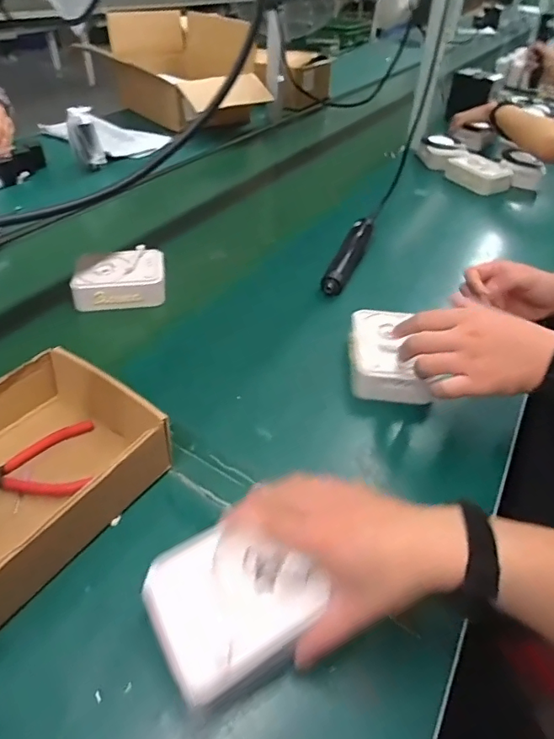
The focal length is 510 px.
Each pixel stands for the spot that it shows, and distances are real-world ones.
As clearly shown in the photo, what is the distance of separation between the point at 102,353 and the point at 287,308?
31.8cm

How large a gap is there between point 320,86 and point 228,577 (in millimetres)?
1597

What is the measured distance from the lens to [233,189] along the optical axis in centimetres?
148.2

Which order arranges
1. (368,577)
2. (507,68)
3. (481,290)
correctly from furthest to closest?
(507,68)
(481,290)
(368,577)

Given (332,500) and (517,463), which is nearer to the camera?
(332,500)

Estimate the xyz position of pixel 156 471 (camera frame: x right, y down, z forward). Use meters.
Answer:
(-0.119, 0.096, 0.521)

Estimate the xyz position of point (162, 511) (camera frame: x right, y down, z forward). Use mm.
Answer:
(-108, 130, 504)

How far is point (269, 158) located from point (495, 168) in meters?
0.702

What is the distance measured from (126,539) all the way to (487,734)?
0.757 meters

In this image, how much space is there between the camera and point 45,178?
1042 millimetres

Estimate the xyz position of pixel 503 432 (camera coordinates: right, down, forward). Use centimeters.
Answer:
(25.8, 6.8, 59.2)

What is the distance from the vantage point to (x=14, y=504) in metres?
0.494

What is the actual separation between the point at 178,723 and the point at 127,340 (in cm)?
60.9

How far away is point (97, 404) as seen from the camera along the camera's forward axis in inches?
21.46

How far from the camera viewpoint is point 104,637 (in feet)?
1.397

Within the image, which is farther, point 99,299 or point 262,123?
point 262,123

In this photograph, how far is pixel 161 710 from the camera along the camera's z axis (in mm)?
400

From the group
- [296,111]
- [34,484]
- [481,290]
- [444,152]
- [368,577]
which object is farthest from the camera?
[296,111]

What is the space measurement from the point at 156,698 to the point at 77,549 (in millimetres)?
133

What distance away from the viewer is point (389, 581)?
15.18 inches

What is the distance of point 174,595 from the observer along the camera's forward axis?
0.402 m

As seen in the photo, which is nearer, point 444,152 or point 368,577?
point 368,577

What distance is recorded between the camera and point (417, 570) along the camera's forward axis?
38.0cm
